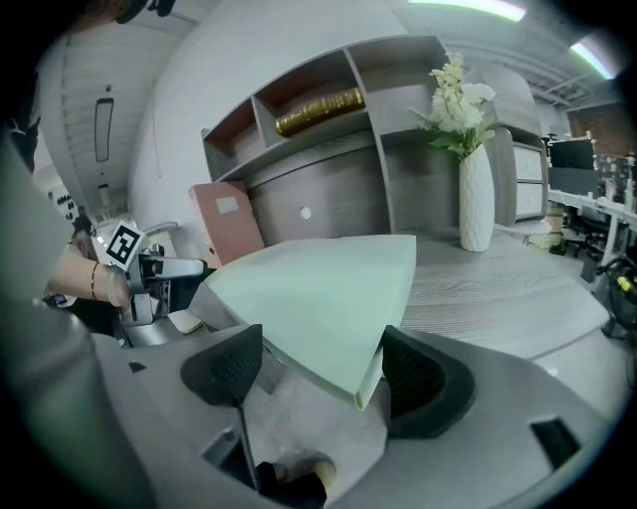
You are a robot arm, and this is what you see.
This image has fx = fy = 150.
Could you estimate how far the point at (x=386, y=173) is from the camera, in centimeters?
=> 30 cm.
Could you estimate how far the point at (x=306, y=196) is from the camera, in centimeters?
=> 54 cm.
Could you estimate how far the point at (x=334, y=162) is from the camera, in centimeters?
=> 45 cm.
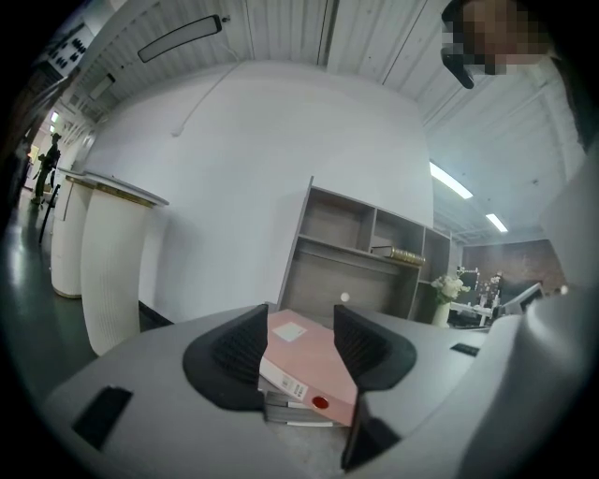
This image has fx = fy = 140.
Could you estimate how far the point at (x=406, y=135) is from the camera, in centimeters?
=> 82 cm.
Could you estimate how far the point at (x=237, y=135) is from the camera, in centimeters?
=> 73 cm.
Could you estimate how far the point at (x=186, y=260) is from the camera, in centimeters?
=> 64 cm.
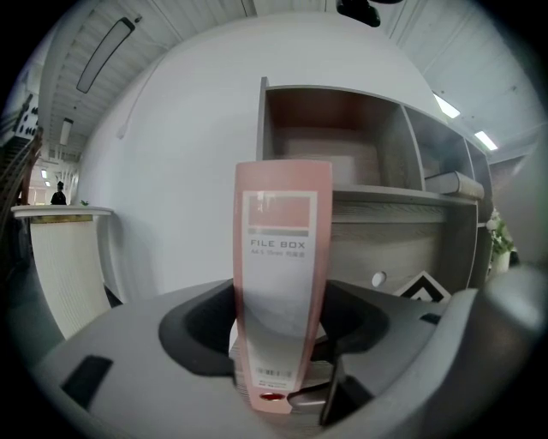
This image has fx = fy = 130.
Could you estimate how far the point at (x=175, y=152) is from the camera, in centimeters?
=> 39 cm.
Could you estimate how far the point at (x=241, y=222) is from the camera, in centimeters?
=> 7 cm.
Could you estimate how far the point at (x=198, y=249) is from the camera, in centimeters?
=> 38 cm.
